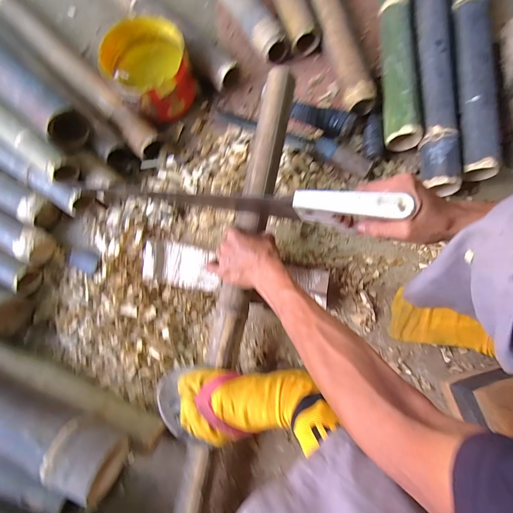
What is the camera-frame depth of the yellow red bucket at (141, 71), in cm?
54.7
